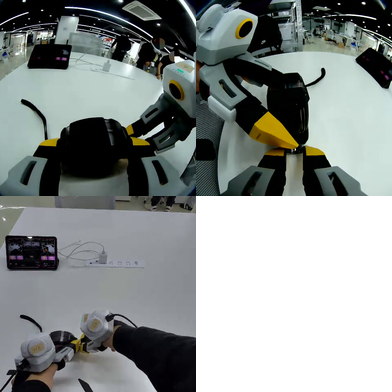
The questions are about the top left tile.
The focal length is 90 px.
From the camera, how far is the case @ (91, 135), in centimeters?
I'd say 7.6 centimeters.
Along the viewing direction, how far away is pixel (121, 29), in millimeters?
4233 millimeters from the camera.
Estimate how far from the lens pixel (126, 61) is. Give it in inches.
The depth is 135.6 inches.
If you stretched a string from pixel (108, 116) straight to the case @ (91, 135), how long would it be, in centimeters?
About 14.1 centimeters.
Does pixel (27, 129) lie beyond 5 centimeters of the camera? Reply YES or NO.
YES
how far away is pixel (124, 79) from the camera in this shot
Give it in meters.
I'd estimate 0.482 meters.
